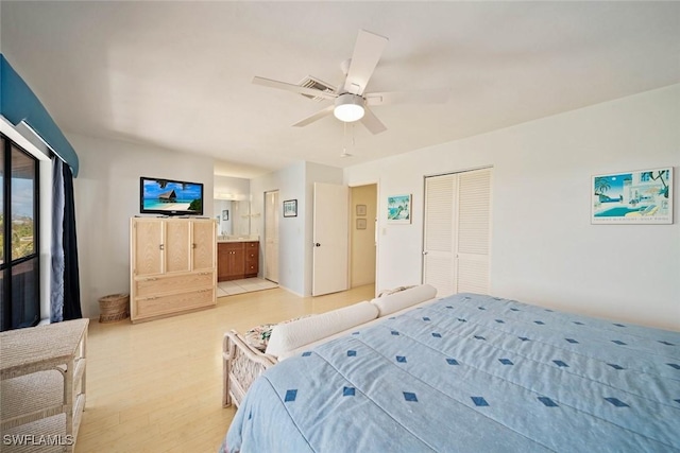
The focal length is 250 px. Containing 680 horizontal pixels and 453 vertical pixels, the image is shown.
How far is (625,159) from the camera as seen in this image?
2.13 meters

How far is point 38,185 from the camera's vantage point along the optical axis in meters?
2.62

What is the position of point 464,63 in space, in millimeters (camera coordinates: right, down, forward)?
(833, -1092, 1670)

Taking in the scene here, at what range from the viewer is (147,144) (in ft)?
11.5

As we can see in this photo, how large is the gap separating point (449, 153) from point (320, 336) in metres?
2.88

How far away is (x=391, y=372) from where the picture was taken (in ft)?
3.55

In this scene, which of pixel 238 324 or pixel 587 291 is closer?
pixel 587 291

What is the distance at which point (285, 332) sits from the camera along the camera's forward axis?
138 cm

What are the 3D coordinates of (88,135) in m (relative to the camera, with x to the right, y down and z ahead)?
(-3.13, -1.14, 3.11)

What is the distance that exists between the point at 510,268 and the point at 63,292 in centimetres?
484

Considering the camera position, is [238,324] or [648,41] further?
[238,324]

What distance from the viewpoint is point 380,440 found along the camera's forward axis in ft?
2.46

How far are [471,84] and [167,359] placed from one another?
3.53m

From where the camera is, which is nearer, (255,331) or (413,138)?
(255,331)

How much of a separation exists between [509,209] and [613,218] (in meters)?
0.79

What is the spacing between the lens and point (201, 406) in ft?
5.74

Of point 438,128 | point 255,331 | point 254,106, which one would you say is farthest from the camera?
point 438,128

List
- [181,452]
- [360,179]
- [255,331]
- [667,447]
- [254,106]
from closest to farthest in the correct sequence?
1. [667,447]
2. [181,452]
3. [255,331]
4. [254,106]
5. [360,179]

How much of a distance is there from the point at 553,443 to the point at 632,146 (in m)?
2.62

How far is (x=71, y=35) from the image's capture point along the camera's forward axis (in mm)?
1433

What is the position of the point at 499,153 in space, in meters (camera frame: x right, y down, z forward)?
(1.82, -0.83, 2.84)

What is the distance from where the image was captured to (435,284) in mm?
3465

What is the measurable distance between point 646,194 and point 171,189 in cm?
528
